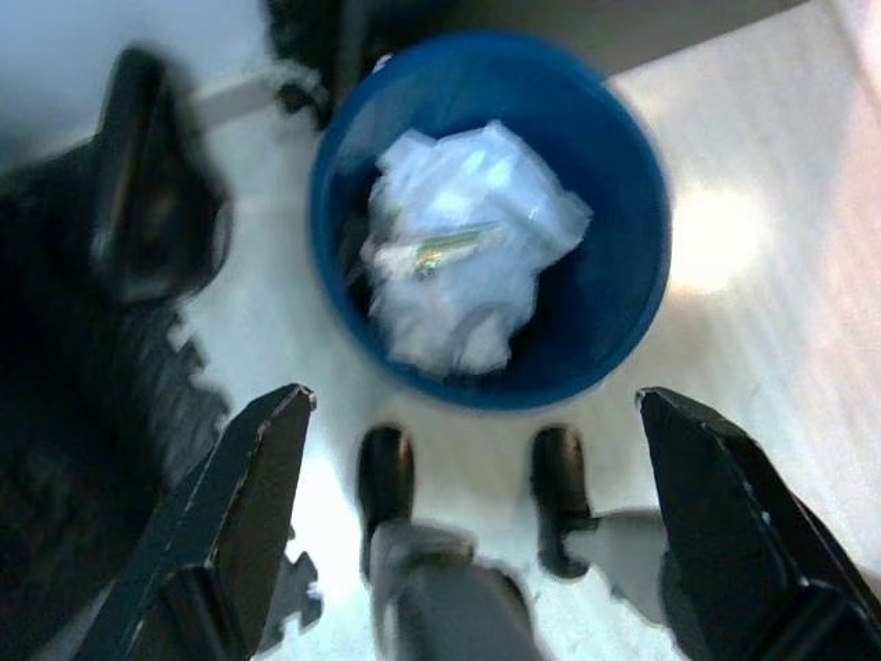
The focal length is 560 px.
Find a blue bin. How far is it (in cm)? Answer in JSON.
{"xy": [454, 83], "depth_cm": 47.4}
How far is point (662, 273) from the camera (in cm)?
45.3
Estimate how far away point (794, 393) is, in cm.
76.6
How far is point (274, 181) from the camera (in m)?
0.661
